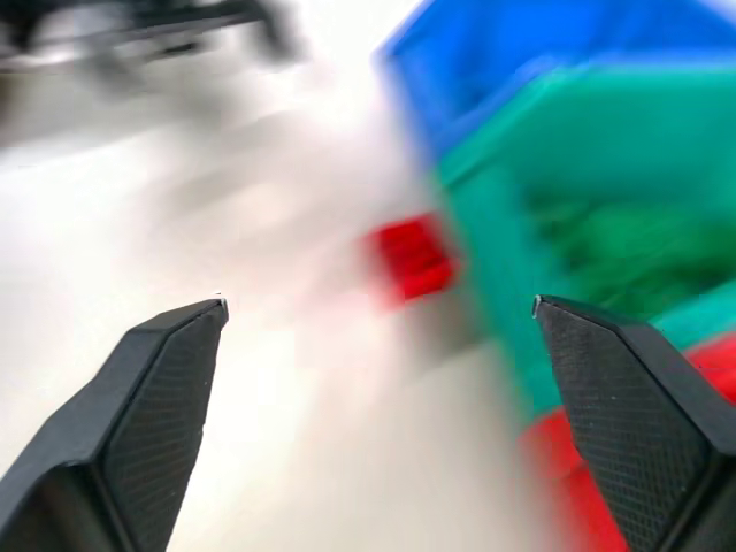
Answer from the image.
1. Who is nearer to the camera, pixel (160, 505) or pixel (386, 248)?
pixel (160, 505)
2. How far into the scene is pixel (81, 416), counting from the camera? Report lengths in metres.
0.059
3. From where this photo was taken, how far away is pixel (711, 422)? Report lengths in metres.
0.057
4. Range to pixel (671, 397)? Report lengths in metres.
0.061
5. Length of the straight line joining pixel (653, 434) and pixel (160, 505)? Report lengths in metres.
0.072
6. From the camera, how far is pixel (653, 434)? Report lengths in metres.
0.063
7. Report the point-to-point distance between pixel (386, 248) and pixel (711, 422). Report lengths in metres.
0.161
8. Give the depth of pixel (138, 466) relative to the camera. Report lengths in metres.
0.061
